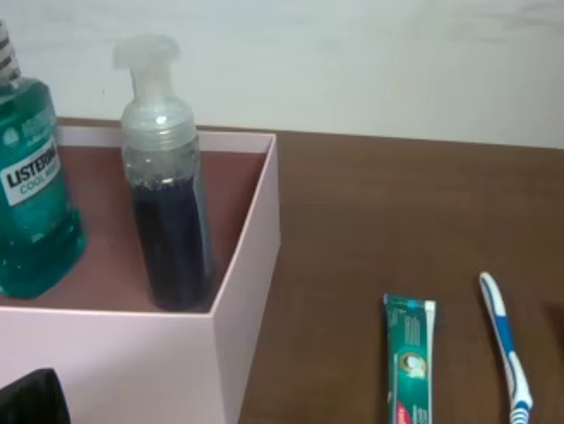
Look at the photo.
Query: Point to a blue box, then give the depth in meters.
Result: The camera can't see the blue box from here.
Query: what is distance of the container wall at [141, 380] to the camera
Result: Close to 0.257 m.
Query: Which is nearest the camera out of the surface at [333, 297] and the surface at [42, 419]?
Result: The surface at [42, 419] is in front.
Query: how about the surface at [498, 399], is it farther than 0.61 m from the camera
(Y/N)
Result: N.
Query: Locate the toothpaste with one point.
Result: [408, 385]
